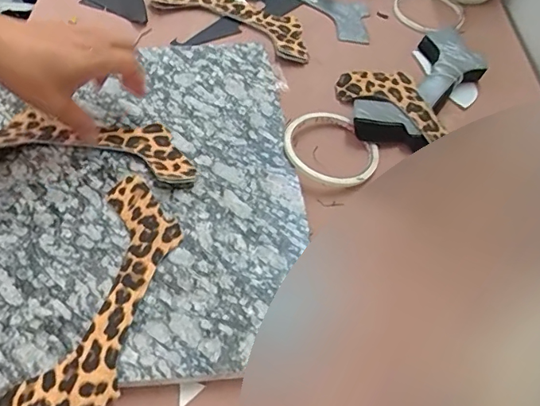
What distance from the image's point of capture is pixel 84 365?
30.8 centimetres

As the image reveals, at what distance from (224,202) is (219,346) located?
12.4cm

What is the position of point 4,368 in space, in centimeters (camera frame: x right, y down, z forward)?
(-18.2, 11.4, 30.9)

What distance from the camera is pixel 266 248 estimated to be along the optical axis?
1.244 feet

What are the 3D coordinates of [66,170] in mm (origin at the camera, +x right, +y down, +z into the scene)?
(-182, -29, 409)

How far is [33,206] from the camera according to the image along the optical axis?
38.4 centimetres

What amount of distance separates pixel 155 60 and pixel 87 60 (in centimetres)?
14.9

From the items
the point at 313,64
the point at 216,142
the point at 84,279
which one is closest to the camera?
the point at 84,279

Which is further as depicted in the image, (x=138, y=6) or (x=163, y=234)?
(x=138, y=6)

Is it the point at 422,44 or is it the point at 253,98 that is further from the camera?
the point at 422,44

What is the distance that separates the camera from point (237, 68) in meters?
0.503

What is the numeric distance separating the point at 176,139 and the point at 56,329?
19.7 centimetres

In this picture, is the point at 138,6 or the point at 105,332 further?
the point at 138,6

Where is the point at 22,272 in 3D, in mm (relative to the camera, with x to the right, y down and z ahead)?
(-191, 54, 350)

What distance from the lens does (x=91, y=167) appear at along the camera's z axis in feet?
1.357

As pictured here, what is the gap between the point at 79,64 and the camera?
0.357 meters

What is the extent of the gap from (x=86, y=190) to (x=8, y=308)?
11.5 centimetres

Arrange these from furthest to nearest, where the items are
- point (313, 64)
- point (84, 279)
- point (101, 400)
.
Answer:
1. point (313, 64)
2. point (84, 279)
3. point (101, 400)

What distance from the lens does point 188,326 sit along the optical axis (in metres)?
0.338

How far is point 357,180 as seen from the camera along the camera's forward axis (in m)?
0.433

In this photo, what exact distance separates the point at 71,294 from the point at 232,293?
12.2cm

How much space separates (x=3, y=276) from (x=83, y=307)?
70mm

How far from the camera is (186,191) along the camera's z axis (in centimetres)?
40.5
